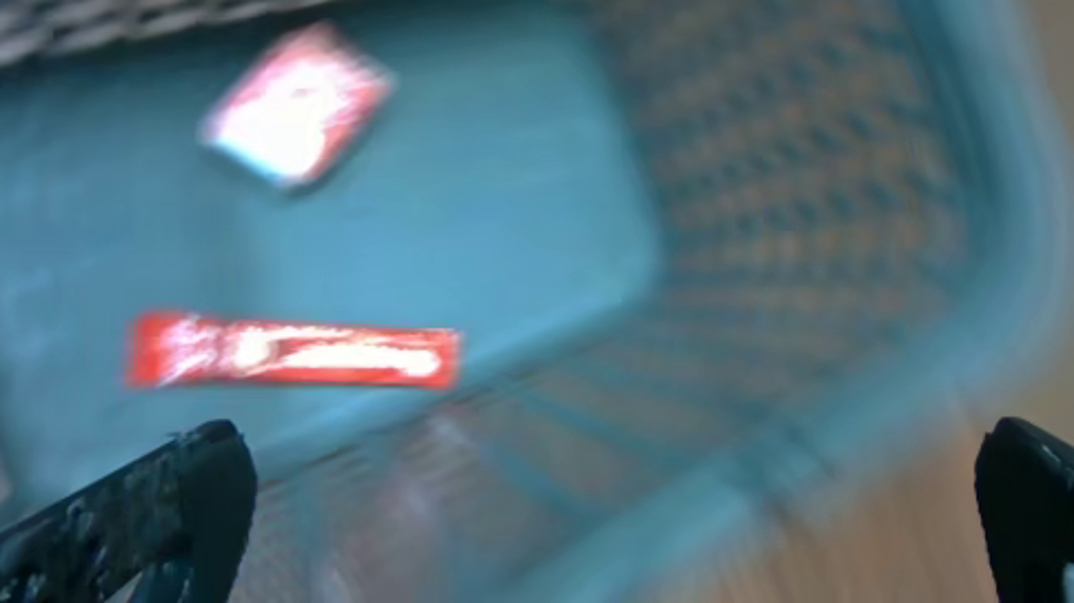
* **the red sachet at (189,349) camera range (mm):** 356
* **the basket at (702,180) distance from viewpoint (mm):** 424
* **the red sachet at (189,349) width (mm):** 30
